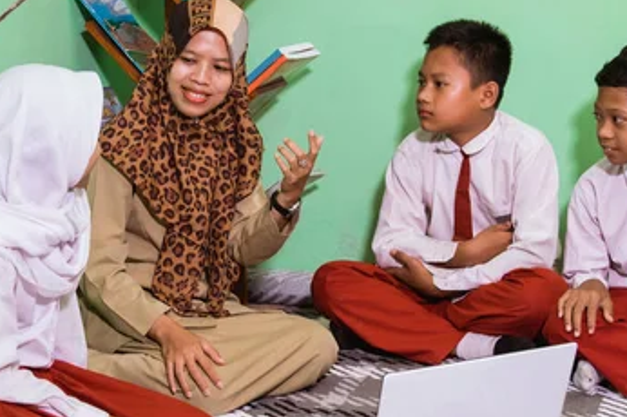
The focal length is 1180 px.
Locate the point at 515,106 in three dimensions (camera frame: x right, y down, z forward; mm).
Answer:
(520, -264, 3044)

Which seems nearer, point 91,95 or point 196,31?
point 91,95

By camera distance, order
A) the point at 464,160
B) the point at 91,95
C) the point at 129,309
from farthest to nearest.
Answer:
the point at 464,160 → the point at 129,309 → the point at 91,95

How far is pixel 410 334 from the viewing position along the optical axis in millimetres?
2680

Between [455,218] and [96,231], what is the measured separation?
3.05 ft

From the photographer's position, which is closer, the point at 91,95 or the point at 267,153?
the point at 91,95

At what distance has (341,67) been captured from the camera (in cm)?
312

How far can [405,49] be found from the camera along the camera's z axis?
3.07m

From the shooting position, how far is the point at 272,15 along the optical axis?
10.3ft

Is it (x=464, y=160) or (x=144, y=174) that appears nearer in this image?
(x=144, y=174)

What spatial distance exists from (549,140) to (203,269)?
105 cm

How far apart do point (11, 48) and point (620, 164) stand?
4.57 ft

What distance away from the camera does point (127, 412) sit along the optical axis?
1942 mm

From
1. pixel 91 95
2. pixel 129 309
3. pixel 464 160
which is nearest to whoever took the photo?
pixel 91 95

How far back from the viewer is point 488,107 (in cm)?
280

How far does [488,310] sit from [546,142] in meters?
0.45

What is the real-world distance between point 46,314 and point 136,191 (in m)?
0.50

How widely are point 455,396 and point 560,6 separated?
1.46 metres

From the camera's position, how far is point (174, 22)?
2.40 metres

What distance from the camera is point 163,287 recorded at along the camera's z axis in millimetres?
2411

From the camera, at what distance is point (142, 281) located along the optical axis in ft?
7.98

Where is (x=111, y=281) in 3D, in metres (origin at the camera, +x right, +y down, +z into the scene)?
(-0.40, 0.14, 2.30)

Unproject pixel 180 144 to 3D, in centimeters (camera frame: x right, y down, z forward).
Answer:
(-27, -13, 241)
